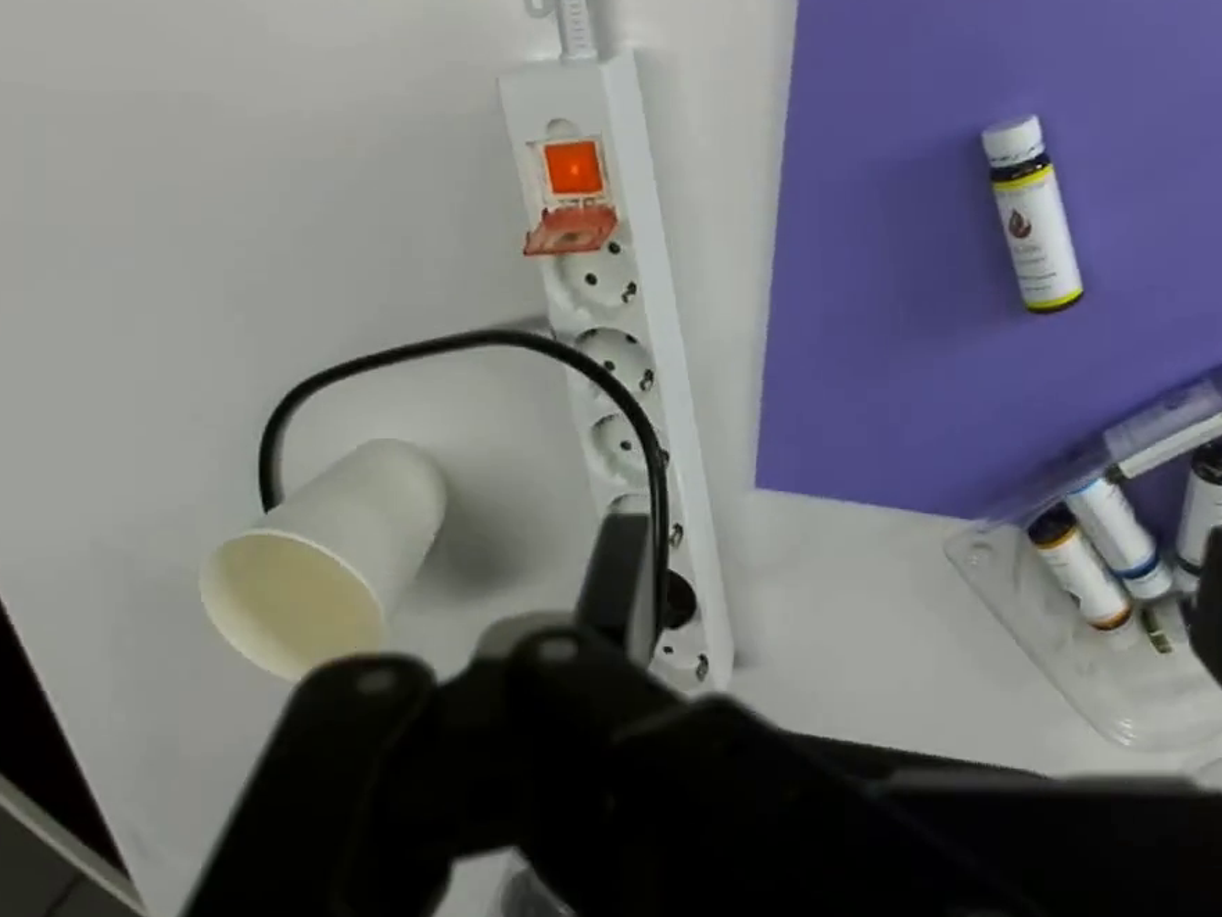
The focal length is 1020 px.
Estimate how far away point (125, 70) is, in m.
0.46
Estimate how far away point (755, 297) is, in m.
0.47
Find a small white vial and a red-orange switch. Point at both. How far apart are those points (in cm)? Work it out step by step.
Small white vial: at (1027, 190), depth ~ 40.3 cm
Red-orange switch: at (576, 176), depth ~ 41.6 cm
Difference in the image plane ~ 18.1 cm
Depth difference = 41.6 - 40.3 = 1.3 cm
Straight-line distance = sqrt(difference in the image plane**2 + depth difference**2) = sqrt(18.1**2 + 1.3**2) = 18.1 cm
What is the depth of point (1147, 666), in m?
0.53
